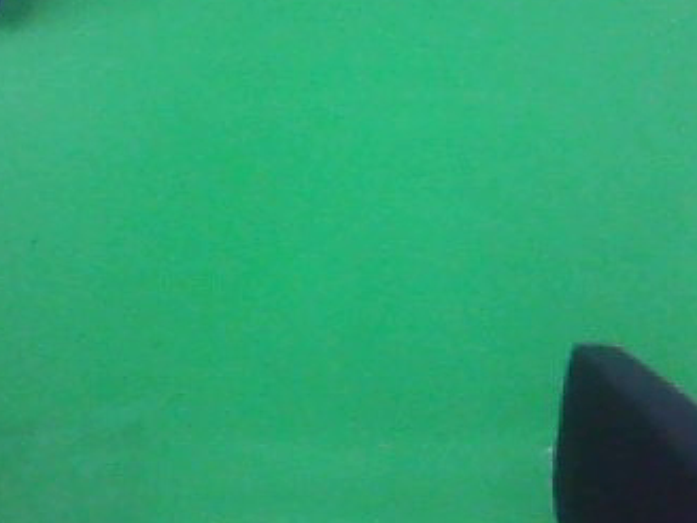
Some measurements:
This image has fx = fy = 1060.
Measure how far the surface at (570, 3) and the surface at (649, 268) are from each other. 16.2 cm
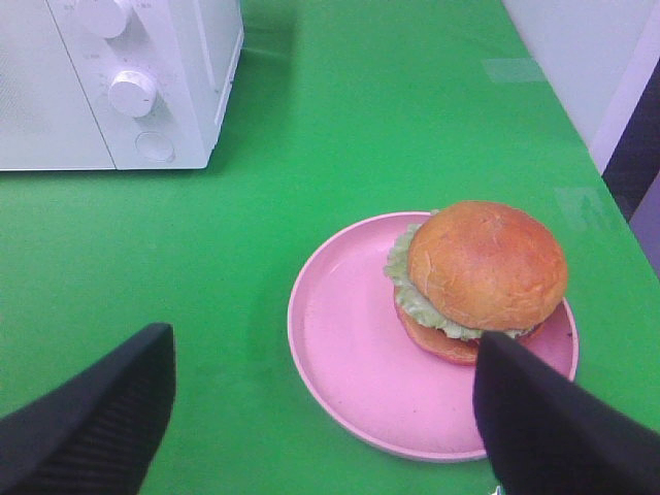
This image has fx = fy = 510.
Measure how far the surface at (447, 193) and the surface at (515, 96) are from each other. 19.4 cm
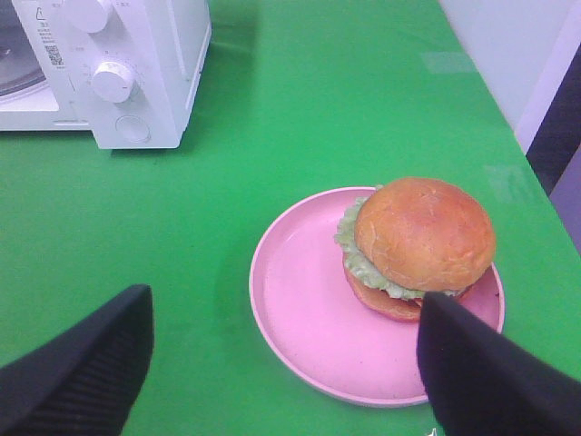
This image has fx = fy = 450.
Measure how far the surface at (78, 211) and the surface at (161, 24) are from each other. 20.7 cm
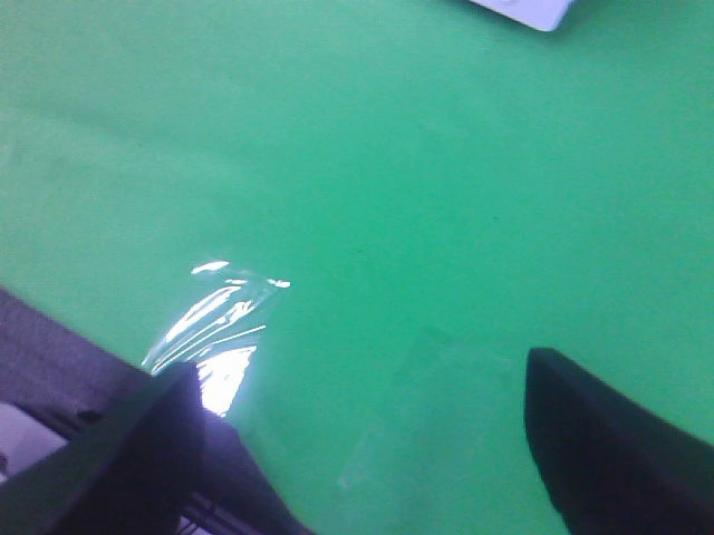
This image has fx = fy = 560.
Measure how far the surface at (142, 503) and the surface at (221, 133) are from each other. 30.7 cm
